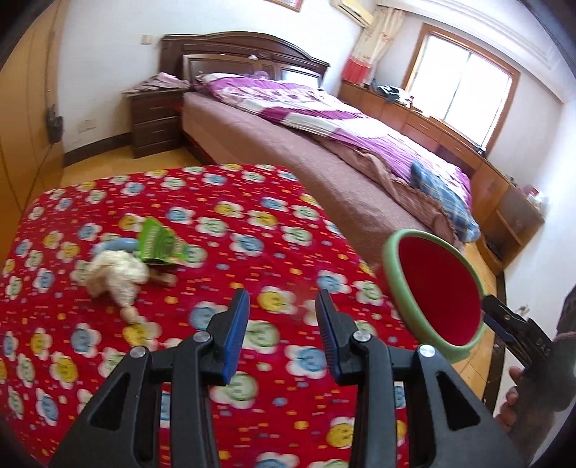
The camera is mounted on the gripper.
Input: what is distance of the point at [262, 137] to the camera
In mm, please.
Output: It's roughly 895 millimeters from the lens.
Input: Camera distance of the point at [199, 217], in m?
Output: Its depth is about 0.295 meters.
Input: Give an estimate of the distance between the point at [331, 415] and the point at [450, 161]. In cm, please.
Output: ~301.0 centimeters
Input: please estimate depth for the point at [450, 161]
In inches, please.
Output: I'd say 82.0 inches.
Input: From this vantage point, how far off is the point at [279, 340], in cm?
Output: About 20.0 centimeters.
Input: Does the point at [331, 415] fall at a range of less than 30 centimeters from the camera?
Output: Yes.
